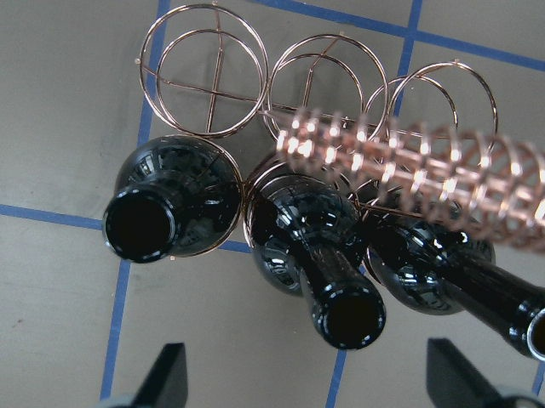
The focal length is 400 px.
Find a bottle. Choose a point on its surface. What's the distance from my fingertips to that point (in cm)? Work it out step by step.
Where the fingertips would meet: pixel (303, 346), depth: about 16.0 cm
Bottle: pixel (174, 204), depth: about 14.2 cm
Forward = object depth - fingertip depth = 14.2 - 16.0 = -1.8 cm
Right of the fingertips: about -4.7 cm
Down from the fingertips: about -5.8 cm
Total distance = sqrt(forward^2 + right^2 + down^2) = sqrt((-1.8)^2 + (-4.7)^2 + (-5.8)^2) = 7.7 cm
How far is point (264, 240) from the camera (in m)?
0.24
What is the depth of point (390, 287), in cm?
26.3
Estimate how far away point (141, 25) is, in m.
0.36
